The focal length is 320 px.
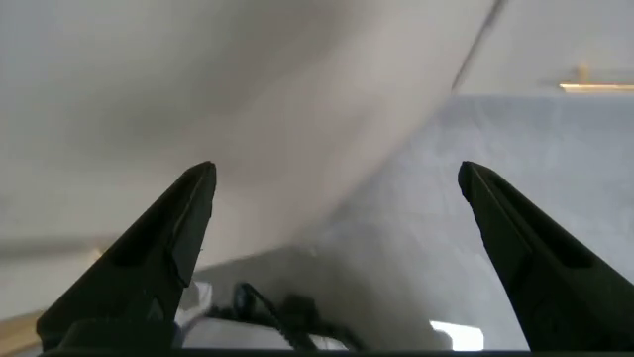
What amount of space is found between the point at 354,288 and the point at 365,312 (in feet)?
0.182

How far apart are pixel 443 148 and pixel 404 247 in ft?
0.769

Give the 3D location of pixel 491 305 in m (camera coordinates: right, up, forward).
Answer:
(0.352, -0.257, 0.642)

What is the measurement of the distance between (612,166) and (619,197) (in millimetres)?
63

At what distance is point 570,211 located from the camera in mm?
639

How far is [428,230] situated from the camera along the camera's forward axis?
693 millimetres

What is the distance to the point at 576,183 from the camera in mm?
645

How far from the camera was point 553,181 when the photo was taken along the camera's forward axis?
2.148 ft

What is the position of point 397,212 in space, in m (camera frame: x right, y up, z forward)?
(0.181, -0.078, 0.714)

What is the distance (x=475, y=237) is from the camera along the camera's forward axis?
2.202 feet

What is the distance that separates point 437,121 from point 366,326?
478 millimetres

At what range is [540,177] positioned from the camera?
2.170 ft

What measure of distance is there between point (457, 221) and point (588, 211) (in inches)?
9.70

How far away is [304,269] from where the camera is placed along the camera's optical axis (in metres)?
0.741

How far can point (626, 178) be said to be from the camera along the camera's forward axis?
627mm

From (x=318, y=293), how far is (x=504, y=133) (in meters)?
0.535

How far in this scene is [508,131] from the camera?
0.690 metres

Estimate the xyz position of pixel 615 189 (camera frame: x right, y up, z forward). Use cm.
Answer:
(58.7, -2.5, 62.8)
